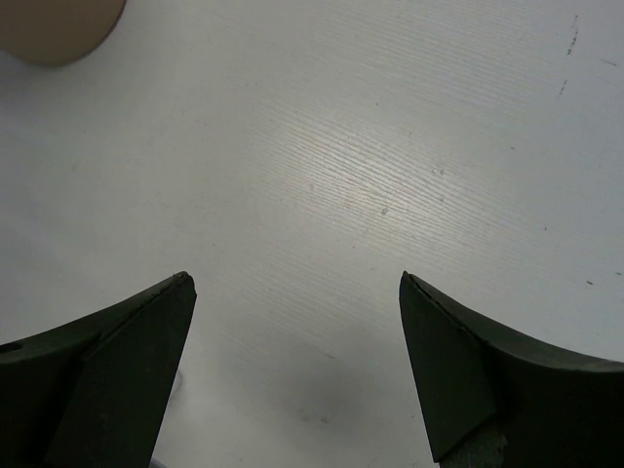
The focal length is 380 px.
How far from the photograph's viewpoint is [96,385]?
8.2 centimetres

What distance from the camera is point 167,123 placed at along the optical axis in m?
0.353

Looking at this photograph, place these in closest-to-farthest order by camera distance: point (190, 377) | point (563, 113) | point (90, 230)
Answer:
point (563, 113), point (190, 377), point (90, 230)

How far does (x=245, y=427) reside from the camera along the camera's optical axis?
327mm

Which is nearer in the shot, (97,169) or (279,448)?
(279,448)

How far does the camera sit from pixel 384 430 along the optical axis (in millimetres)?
309

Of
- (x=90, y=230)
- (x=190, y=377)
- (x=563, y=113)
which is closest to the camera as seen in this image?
(x=563, y=113)

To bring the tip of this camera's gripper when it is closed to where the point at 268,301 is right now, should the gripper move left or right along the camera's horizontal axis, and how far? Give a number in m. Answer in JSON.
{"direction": "left", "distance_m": 0.031}

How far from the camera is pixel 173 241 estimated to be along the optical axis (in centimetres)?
34.6

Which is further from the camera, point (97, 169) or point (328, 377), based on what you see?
point (97, 169)

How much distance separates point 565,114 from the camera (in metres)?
0.299

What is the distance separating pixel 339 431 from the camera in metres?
0.315

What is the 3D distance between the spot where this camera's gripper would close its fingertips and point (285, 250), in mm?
181

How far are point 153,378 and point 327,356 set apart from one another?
0.223 meters

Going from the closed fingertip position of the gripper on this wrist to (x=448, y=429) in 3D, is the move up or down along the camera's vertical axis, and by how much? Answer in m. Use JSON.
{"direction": "down", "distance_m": 0.032}

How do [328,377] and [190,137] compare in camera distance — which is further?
[190,137]

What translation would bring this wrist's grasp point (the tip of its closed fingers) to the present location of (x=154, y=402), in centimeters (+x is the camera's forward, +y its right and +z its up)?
(-3.8, -4.0, -3.1)

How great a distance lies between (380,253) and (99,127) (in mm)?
291

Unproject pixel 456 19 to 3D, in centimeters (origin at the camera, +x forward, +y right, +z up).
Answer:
(31.5, 12.1, 18.4)

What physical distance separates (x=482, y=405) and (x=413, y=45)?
12.49 inches

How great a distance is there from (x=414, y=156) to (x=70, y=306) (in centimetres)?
34.4

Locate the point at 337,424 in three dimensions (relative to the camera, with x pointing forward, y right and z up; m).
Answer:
(0.315, 0.021, -0.153)

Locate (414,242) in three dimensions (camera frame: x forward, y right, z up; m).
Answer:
(0.312, 0.084, -0.002)

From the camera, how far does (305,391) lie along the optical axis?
0.321 m

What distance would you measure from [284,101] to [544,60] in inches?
8.46

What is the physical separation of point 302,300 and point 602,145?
266mm

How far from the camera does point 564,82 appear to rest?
30.0 cm
